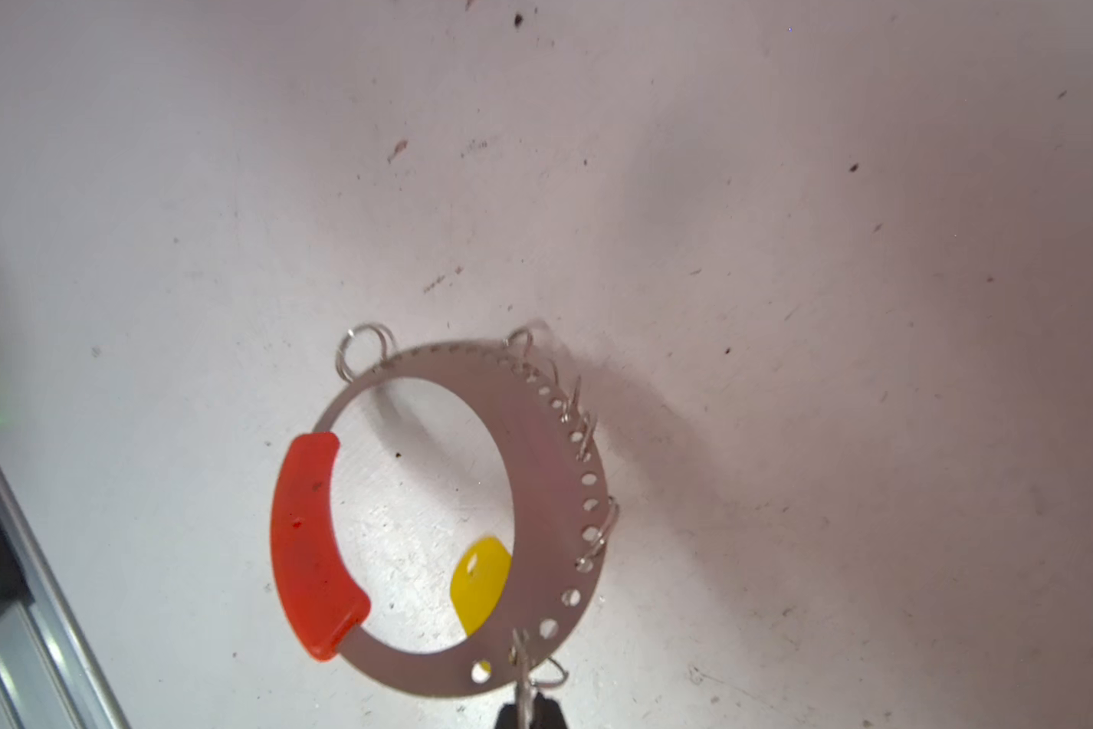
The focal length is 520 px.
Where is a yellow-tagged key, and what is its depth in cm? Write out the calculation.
Location: (480, 583)
Endpoints: (459, 620), (499, 540)
Span in pixels = sqrt((499 - 459)^2 + (620 - 540)^2) = 89 px
True span: about 3.1 cm
Distance from the camera = focal length * true span / span in pixels = 520 * 3.1 / 89 = 18.1 cm
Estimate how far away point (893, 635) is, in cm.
16.2
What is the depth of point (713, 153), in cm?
18.5
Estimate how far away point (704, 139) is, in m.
0.187
